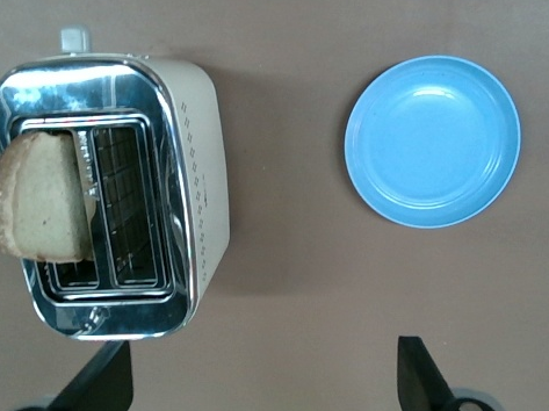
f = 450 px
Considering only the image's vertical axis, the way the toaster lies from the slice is up.
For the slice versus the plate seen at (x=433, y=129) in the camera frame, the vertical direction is down.
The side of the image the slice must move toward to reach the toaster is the right.
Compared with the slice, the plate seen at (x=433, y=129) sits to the right in the photo.
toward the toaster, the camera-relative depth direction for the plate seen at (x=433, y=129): closer
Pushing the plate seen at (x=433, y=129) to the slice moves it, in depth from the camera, closer
